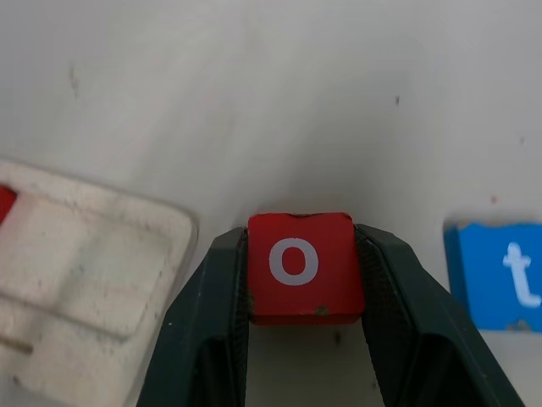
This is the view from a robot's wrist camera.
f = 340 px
(1) What distance separates point column 318, row 142 from the camera?
Solution: 121 mm
(2) Quick one: depth of point column 79, row 167?
Solution: 121 mm
(3) From this vantage point, how far off is point column 46, row 393?
Solution: 94 mm
(4) What's the distance from my viewpoint to point column 305, row 98?
Solution: 128 mm
(5) Q: distance between point column 189, row 66 and point column 243, row 143?
Solution: 45 mm
(6) Range to point column 243, row 143?
Solution: 122 mm
